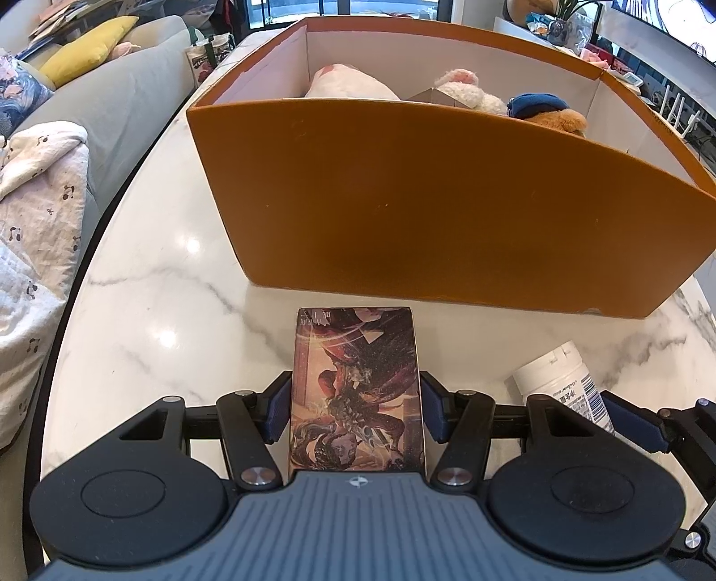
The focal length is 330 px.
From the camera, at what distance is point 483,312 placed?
162 millimetres

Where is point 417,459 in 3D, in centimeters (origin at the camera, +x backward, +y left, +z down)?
(-9.7, -2.0, 5.3)

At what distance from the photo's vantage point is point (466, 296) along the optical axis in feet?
0.516

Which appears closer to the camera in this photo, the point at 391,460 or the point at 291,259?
the point at 391,460

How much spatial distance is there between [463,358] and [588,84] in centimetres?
27.9

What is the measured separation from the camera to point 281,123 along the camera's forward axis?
0.094m

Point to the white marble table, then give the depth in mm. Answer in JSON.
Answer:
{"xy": [148, 313], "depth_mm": 166}

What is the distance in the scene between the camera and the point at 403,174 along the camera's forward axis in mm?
106

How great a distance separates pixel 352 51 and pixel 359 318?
229 mm

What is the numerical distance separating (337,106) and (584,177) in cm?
8.8

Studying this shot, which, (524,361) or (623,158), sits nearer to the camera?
(623,158)

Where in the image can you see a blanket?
(36, 188)

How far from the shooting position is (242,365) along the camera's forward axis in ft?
0.500

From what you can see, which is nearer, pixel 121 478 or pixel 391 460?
pixel 121 478

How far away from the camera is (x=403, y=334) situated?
0.125m

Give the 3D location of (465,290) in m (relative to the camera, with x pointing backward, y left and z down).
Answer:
(-0.154, -0.053, -0.004)

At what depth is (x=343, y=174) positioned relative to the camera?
0.358 feet

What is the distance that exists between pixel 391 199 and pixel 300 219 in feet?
0.124

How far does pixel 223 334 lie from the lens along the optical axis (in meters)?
0.161

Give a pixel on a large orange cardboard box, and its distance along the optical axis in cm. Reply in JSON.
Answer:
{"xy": [448, 201], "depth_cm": 11.3}
